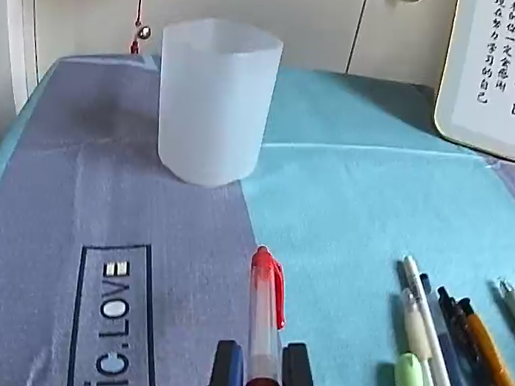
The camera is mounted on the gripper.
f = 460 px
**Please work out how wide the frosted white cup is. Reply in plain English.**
7.0 centimetres, roughly.

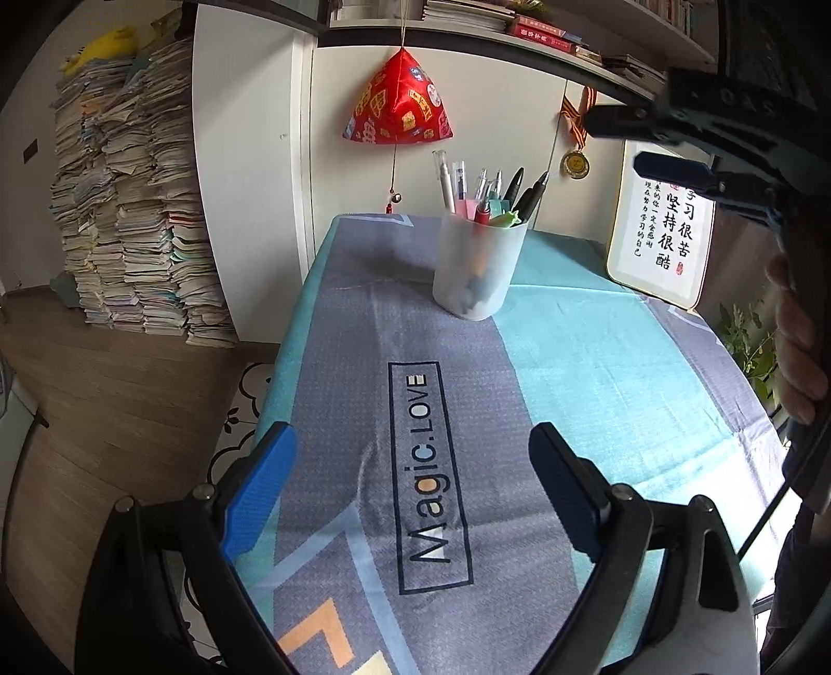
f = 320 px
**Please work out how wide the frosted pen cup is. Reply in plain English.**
6.9 centimetres, roughly.

